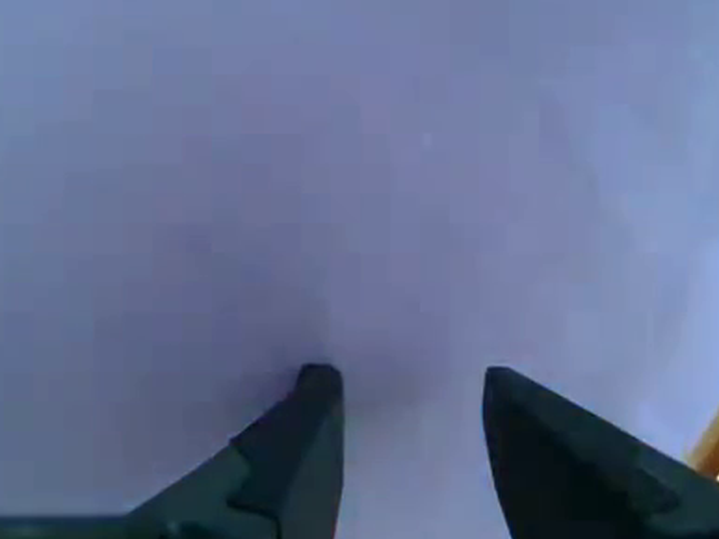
[request] Estimate the camera's range to point (389,236).
[a] 6.0 inches
[b] 4.1 inches
[reply] b
[request] Looking at this photo, is point (233,121) or point (430,437) farther from where the picture was taken?
[a] point (430,437)
[b] point (233,121)
[reply] a
[request] camera to point (166,420) distance pls
[a] 1.8 inches
[b] 3.8 inches
[reply] b
[request] how far away is point (511,97) from the camera in this shot
[a] 2.5 inches
[b] 4.2 inches
[c] 7.2 inches
[d] 1.4 inches
[reply] b
